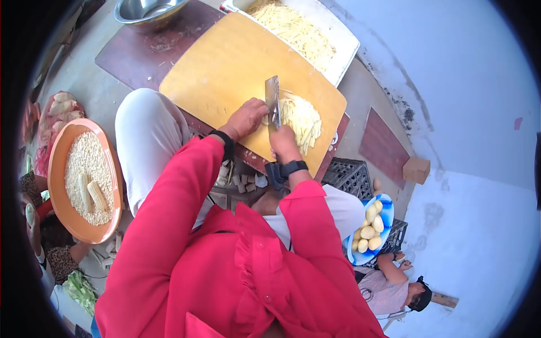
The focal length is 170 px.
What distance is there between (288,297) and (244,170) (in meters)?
0.649

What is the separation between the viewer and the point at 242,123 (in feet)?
1.403

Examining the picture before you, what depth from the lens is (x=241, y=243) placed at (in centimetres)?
24.2

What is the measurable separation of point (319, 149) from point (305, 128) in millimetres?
107

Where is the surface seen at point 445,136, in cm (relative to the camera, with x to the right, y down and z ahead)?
(167.0, -37.8, 118.3)

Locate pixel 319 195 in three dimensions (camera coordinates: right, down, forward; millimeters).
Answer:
(75, 49, 369)

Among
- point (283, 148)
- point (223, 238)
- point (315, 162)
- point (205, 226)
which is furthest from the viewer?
point (315, 162)

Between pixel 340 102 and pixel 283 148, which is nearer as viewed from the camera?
pixel 283 148

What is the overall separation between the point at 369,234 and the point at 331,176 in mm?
367

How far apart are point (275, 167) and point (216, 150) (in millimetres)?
142

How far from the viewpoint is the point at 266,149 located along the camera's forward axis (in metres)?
0.530

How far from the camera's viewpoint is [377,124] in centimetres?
117.2

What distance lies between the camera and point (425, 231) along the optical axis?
4.989 ft

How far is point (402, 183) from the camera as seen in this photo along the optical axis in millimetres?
1496

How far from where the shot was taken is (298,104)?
21.44 inches

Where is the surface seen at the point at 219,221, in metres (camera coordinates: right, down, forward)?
(-0.145, 0.108, 0.357)

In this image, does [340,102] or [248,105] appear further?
[340,102]

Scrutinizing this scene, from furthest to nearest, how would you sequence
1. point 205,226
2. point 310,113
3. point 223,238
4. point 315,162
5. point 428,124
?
point 428,124
point 315,162
point 310,113
point 205,226
point 223,238

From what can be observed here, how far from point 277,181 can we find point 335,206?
177mm

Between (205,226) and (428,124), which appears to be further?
(428,124)

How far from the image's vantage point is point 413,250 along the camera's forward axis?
149.4cm

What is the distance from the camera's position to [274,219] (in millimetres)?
506

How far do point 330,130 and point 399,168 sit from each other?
127.9cm
